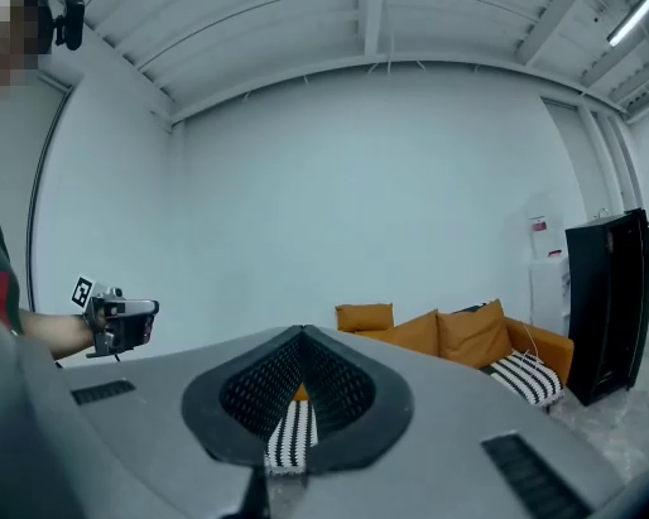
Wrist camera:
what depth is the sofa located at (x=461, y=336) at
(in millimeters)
917
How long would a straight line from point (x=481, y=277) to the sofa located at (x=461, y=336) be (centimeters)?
51.7
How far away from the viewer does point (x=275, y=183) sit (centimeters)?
123.7
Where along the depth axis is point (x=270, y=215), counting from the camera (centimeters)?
123.8
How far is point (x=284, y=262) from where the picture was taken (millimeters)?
1231
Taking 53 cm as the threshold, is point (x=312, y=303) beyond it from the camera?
yes
